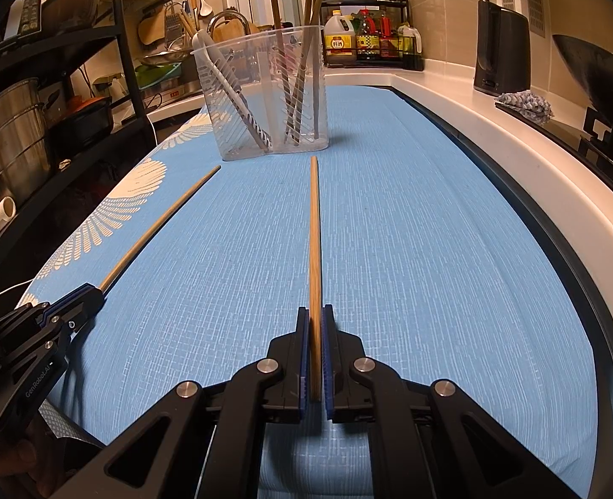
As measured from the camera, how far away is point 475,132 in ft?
0.792

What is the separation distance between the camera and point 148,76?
854 mm

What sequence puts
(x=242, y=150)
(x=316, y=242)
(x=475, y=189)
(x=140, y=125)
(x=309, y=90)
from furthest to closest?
(x=140, y=125), (x=242, y=150), (x=309, y=90), (x=475, y=189), (x=316, y=242)

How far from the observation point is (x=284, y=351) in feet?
0.294

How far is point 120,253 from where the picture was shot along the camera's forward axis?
0.200m

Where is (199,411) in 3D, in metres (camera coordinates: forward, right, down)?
(0.059, -0.031, 0.046)

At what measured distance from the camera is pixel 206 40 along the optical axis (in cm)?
21.6

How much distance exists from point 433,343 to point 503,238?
0.366ft

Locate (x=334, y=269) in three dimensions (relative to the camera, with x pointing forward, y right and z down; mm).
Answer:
(156, 17, 12)

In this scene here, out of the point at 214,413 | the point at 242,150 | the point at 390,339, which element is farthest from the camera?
the point at 242,150

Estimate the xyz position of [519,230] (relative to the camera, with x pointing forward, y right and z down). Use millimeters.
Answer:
(159, 173, -16)

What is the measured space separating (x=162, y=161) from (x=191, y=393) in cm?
40.5

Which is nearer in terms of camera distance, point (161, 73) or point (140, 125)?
point (140, 125)

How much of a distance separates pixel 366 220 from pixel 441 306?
86 millimetres

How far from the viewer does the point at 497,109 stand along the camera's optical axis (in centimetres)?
28.1

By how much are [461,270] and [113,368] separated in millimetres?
223

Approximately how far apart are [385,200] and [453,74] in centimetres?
82.3

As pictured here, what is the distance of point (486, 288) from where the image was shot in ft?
0.417

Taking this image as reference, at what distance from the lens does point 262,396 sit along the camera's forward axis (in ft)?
0.219

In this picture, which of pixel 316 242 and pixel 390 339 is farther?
pixel 316 242

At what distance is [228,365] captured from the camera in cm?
11.6

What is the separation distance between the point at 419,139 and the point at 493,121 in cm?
10.9

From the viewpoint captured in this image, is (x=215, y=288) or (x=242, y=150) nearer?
(x=215, y=288)
